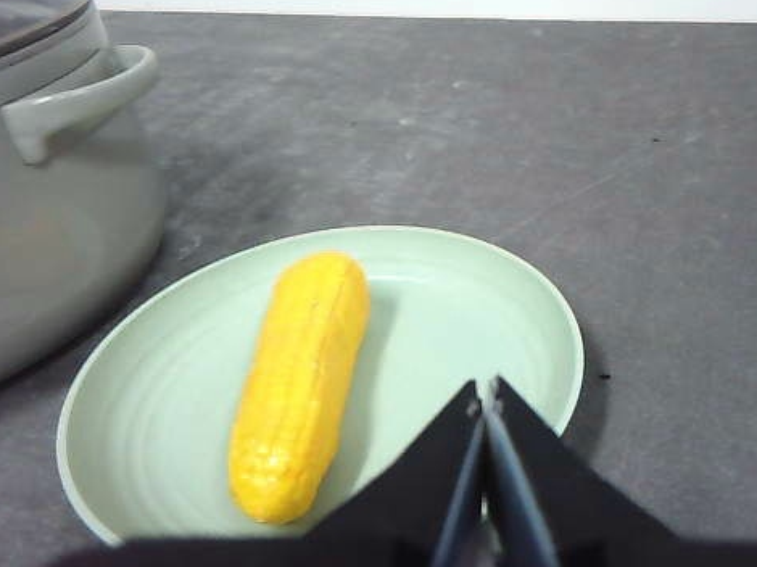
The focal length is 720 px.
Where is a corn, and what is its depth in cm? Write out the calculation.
Position in the image: (285, 432)
Opposite edges: (251, 373), (345, 399)
Apparent size = √((345 - 251)² + (399 - 373)²) = 98 px
Physical size ≈ 3.6 cm
Distance from the camera = focal length × physical size / apparent size = 720 × 3.6 / 98 = 26.4 cm
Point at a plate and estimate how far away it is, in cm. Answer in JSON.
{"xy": [461, 311], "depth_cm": 34.1}
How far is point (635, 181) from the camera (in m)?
0.46
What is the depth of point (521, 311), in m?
0.33
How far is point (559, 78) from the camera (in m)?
0.62
